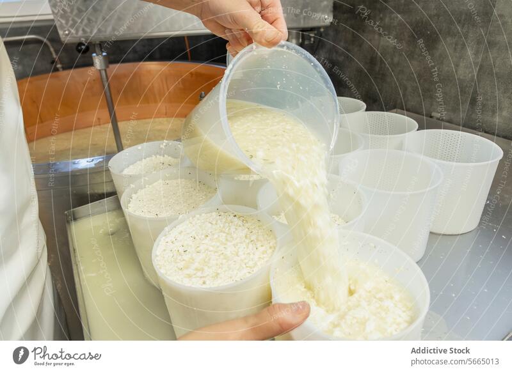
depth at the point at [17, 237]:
0.452 meters
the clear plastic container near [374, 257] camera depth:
0.487 meters
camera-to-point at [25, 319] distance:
0.446 meters
